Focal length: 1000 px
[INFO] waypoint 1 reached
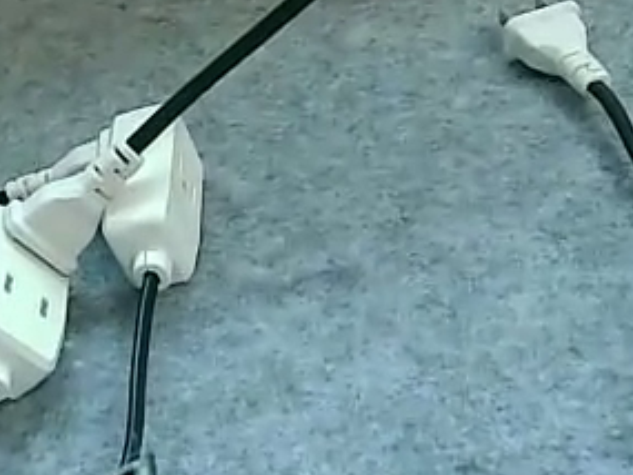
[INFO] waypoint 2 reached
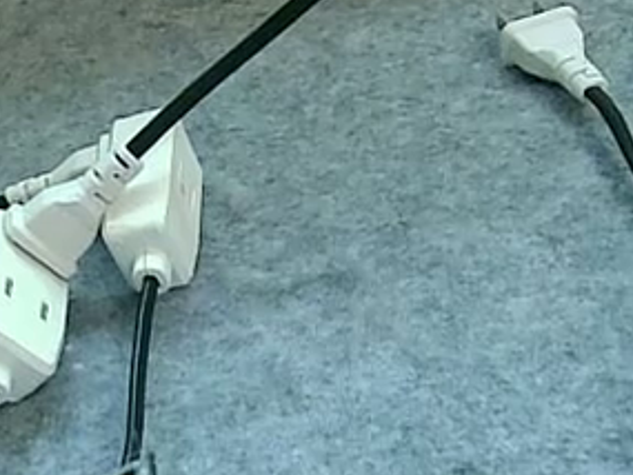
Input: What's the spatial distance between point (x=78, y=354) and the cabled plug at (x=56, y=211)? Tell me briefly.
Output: roughly 39 mm
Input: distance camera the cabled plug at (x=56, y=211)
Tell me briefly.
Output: 260 mm from the camera.
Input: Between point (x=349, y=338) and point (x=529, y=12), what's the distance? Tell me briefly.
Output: Roughly 149 mm in a straight line.
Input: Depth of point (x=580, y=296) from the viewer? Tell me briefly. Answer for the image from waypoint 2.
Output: Roughly 260 mm from the viewpoint.
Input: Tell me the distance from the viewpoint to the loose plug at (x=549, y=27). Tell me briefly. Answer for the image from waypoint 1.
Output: Close to 321 mm.
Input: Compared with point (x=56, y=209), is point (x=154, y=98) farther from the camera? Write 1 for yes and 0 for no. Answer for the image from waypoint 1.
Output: 1
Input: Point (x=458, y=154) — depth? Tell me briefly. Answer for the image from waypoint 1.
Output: Roughly 302 mm from the viewpoint.
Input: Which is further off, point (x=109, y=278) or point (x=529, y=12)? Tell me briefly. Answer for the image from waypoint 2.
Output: The more distant is point (x=529, y=12).
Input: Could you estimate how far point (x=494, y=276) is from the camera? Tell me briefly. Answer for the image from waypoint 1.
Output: Approximately 266 mm.
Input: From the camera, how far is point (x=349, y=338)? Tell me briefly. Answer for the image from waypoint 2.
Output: It's about 258 mm away.
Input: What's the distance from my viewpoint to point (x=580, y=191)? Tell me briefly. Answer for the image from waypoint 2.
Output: Approximately 287 mm.
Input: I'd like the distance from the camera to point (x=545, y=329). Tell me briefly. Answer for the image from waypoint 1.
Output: It's roughly 251 mm from the lens.
